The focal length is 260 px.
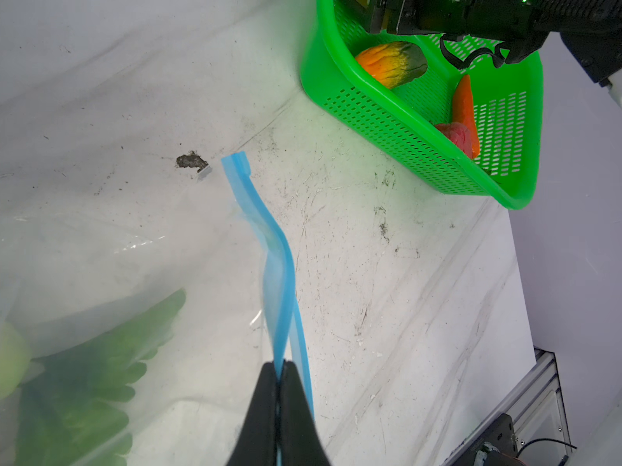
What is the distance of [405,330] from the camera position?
38.1 cm

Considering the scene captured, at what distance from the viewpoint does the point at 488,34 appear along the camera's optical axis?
0.853 ft

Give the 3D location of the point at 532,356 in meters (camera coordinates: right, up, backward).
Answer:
(0.430, -0.227, -0.577)

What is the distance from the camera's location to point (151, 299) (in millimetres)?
210

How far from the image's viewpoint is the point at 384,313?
36.1 centimetres

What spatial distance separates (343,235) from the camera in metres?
0.33

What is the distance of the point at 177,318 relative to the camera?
22.0cm

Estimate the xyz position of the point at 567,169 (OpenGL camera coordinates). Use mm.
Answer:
(469, 110, -546)

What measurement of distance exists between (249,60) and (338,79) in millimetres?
101

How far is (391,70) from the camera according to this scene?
1.085 feet

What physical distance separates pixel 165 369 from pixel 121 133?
0.19m

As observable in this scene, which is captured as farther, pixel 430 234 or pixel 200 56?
pixel 430 234

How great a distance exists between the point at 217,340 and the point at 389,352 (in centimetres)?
23.1

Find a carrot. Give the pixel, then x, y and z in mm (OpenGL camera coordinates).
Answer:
[464,101], at (245, 199, -456)

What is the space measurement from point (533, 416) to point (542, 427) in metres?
0.04

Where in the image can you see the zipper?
(280, 263)

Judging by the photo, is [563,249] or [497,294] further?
[563,249]

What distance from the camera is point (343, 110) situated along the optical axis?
29.9 cm

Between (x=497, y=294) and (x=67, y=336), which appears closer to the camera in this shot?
(x=67, y=336)
